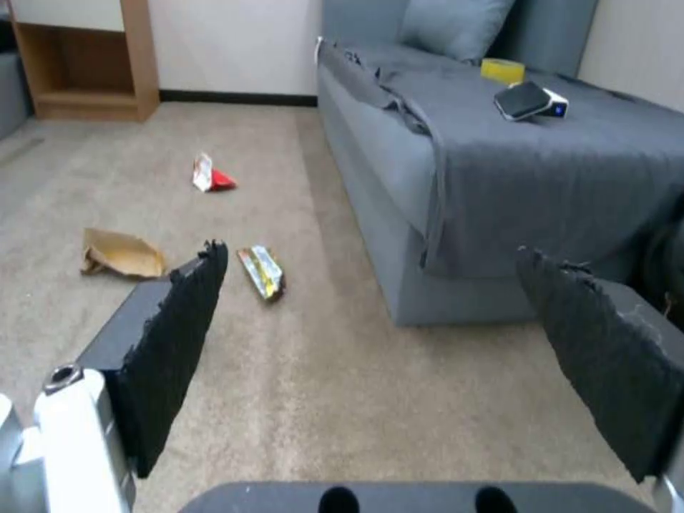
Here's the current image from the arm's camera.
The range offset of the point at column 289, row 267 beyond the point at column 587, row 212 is 238 mm.
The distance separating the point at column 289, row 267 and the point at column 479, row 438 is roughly 487 mm.
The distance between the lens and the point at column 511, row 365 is 656 mm.
